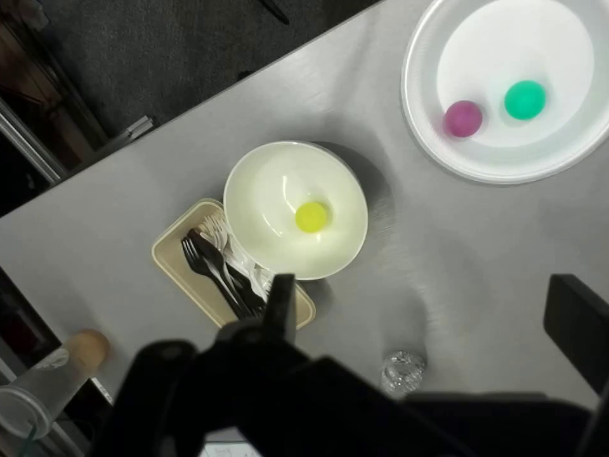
How far from the camera would you say the spot at pixel (x=70, y=373) is?
[A] 226 mm
[B] 770 mm
[C] 417 mm
-> B
The spot at pixel (x=559, y=207) vs the spot at pixel (x=238, y=18): is the first one farther from the camera?
[A] Yes
[B] No
-> B
Which of the spot at pixel (x=602, y=179) or the spot at pixel (x=63, y=120) is the shorter distance from the camera?
[A] the spot at pixel (x=63, y=120)
[B] the spot at pixel (x=602, y=179)
-> B
Let me know the depth of the spot at pixel (x=598, y=440).
[A] 33 mm
[B] 72 mm
[C] 345 mm
[D] 157 mm
-> B
Does the spot at pixel (x=478, y=100) fall at a range of less than 1000 mm from the camera?
[A] Yes
[B] No
-> A
